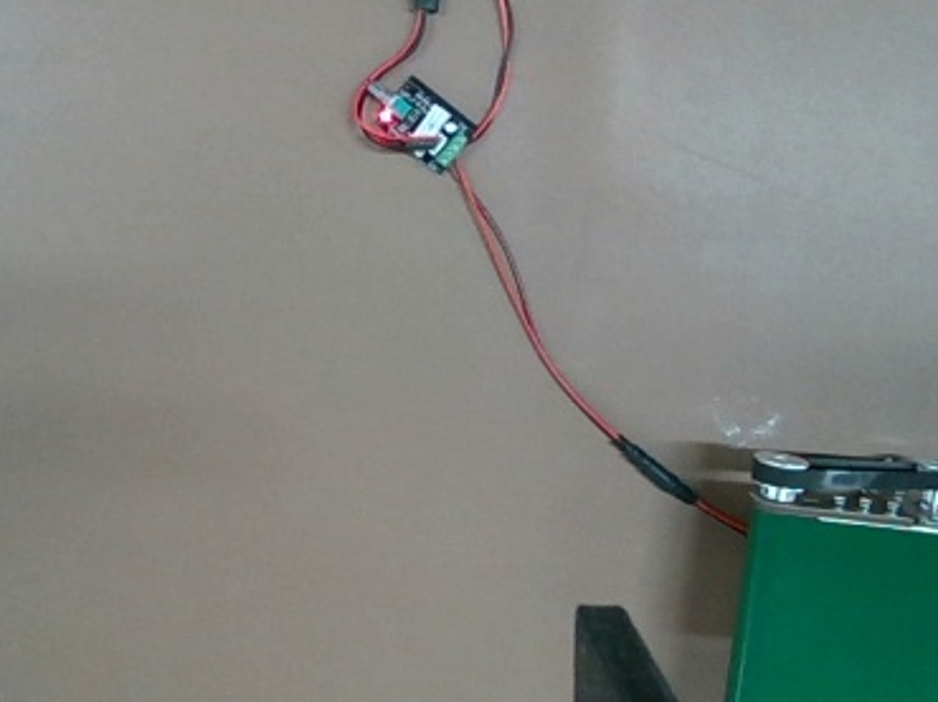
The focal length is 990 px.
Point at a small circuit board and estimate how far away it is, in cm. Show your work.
Position in the image: (414, 112)
Edge pixels: (394, 97), (459, 153)
Apparent size = sqrt((459 - 394)^2 + (153 - 97)^2) = 86 px
Actual size ≈ 4.9 cm
Distance from the camera = focal length * actual size / apparent size = 990 * 4.9 / 86 = 56.4 cm
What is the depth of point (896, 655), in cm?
52.1
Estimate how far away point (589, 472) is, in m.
0.584
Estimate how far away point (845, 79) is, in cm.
56.4
